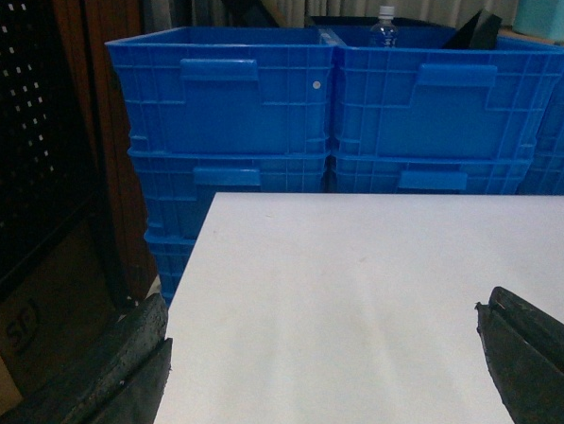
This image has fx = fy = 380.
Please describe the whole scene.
A plain white surface fills the middle of the view, with dark gripper fingers reaching in from the lower left and right. Behind it are stacked blue plastic crates, with a clear bottle top poking up from one of them. The left side is dark, with a black panel full of small holes.
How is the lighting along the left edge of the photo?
Dim and shadowy
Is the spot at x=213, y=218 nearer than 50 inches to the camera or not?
yes
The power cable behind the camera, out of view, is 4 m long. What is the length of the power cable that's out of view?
The power cable is 4 m long.
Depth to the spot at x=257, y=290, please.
16.0 inches
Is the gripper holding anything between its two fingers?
No, there is nothing between the fingers.
